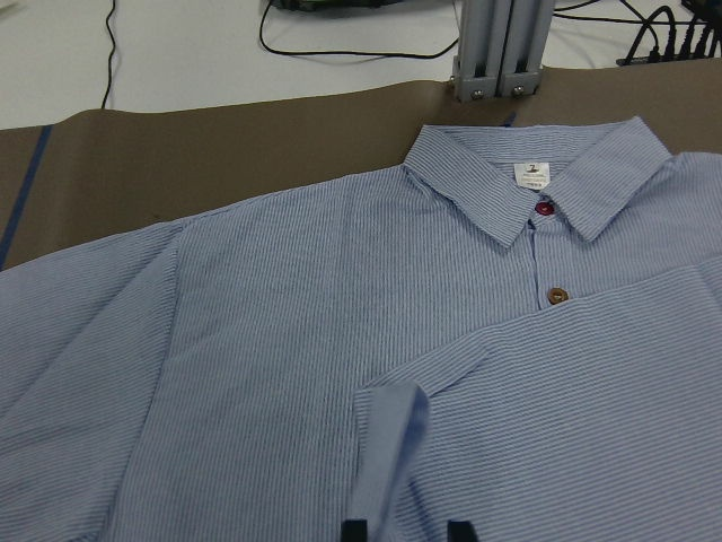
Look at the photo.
The surface at (595, 438) or the surface at (502, 134), farther from camera?
Answer: The surface at (502, 134)
The surface at (279, 428) or the surface at (622, 235), farther from camera?
Answer: The surface at (622, 235)
The surface at (624, 121) or the surface at (544, 342), farther from camera?
Answer: The surface at (624, 121)
what is distance between the surface at (595, 438) and the surface at (622, 235)
In cm, please.
Answer: 14.6 centimeters
please estimate depth for the surface at (542, 361)
In cm, please.
Answer: 32.2 centimeters
What is the distance between the surface at (542, 361) and the surface at (502, 134), measured point to point (cm)?
Answer: 18.9 centimeters
Calculate the distance from the surface at (624, 121) to the surface at (279, 428). In cm, please.
Answer: 34.8 centimeters
